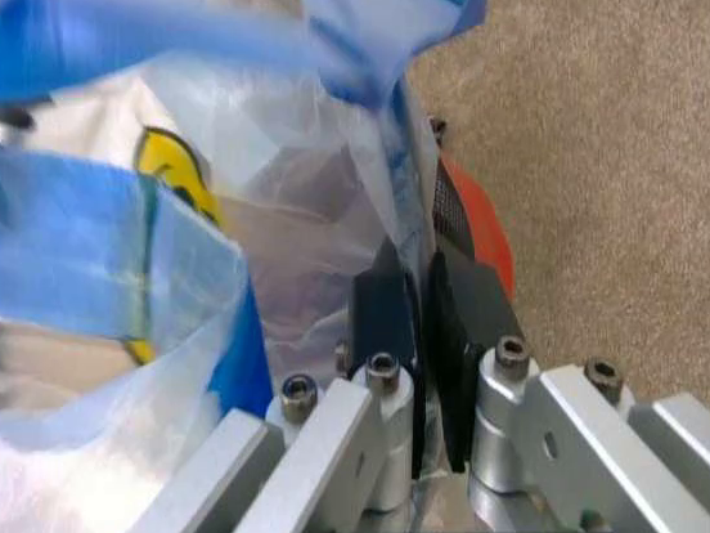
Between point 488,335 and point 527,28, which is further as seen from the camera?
point 527,28

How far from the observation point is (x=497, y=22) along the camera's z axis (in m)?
0.46

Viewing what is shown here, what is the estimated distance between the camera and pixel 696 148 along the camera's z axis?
0.33 meters

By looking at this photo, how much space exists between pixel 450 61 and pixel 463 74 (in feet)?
0.08

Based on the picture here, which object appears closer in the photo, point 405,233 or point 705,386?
point 405,233

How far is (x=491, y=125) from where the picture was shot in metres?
0.44

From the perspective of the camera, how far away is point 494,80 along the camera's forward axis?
1.471ft

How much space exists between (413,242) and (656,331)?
0.31m

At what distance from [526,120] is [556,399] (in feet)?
1.30

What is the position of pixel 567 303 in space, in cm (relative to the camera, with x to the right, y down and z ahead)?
(19.0, 2.4, 36.7)

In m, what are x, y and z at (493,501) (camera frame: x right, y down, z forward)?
(0.031, 0.040, 0.094)

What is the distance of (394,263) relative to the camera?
116 mm

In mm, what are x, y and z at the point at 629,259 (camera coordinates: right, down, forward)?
(233, -5, 346)

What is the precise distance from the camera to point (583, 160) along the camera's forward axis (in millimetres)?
382

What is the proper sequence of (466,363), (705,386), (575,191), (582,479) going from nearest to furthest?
(582,479) < (466,363) < (705,386) < (575,191)

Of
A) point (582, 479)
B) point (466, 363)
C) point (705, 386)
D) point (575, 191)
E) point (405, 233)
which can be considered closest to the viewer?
point (582, 479)

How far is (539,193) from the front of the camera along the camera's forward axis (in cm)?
39.9

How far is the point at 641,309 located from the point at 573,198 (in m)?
0.09

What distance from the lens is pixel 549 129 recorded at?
40.6 cm

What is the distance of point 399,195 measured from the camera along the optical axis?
117 millimetres

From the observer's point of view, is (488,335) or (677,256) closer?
(488,335)

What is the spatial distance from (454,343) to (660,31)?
40.6 cm

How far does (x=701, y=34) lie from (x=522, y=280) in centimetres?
21.7
